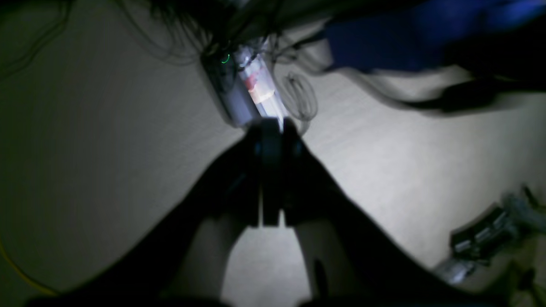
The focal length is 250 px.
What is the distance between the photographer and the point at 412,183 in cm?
118.2

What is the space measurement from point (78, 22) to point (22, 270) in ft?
2.623

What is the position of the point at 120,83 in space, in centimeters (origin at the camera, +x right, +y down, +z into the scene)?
(-42.4, -19.6, 69.9)

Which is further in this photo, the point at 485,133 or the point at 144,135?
the point at 485,133

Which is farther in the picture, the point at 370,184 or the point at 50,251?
the point at 370,184

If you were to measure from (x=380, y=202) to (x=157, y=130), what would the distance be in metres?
0.990

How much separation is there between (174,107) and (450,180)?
1314mm

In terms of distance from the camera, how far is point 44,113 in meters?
0.674

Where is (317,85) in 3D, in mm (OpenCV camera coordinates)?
(159, -239, 894)

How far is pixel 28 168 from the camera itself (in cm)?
70.6

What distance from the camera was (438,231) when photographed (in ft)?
4.485

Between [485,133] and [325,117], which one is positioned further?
[485,133]

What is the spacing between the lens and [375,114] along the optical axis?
0.992 m

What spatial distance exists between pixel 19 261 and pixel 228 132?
31.20 inches

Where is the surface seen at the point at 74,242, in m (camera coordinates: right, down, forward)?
(-0.654, 0.292, 0.806)

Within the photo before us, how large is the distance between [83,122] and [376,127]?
1007mm

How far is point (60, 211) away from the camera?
30.13 inches

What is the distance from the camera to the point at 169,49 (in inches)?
27.71

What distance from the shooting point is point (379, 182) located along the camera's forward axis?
3.677 ft

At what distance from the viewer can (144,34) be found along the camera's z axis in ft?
2.219

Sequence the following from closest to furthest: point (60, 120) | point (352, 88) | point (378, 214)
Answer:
1. point (60, 120)
2. point (352, 88)
3. point (378, 214)

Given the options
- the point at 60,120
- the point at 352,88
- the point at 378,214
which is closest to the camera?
the point at 60,120

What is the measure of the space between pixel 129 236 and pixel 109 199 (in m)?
0.153
